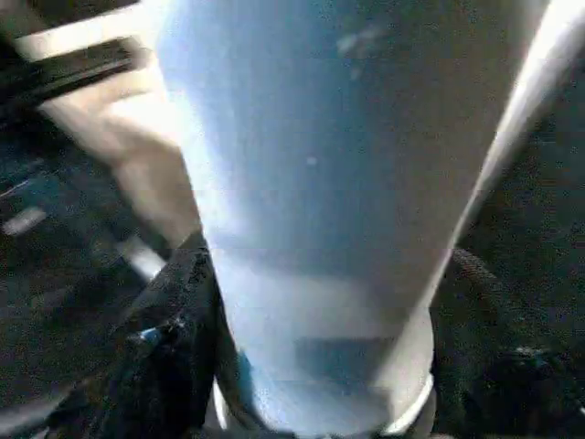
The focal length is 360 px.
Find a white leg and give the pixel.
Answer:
(320,165)

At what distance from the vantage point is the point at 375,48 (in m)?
0.035

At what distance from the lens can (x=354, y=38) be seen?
35mm
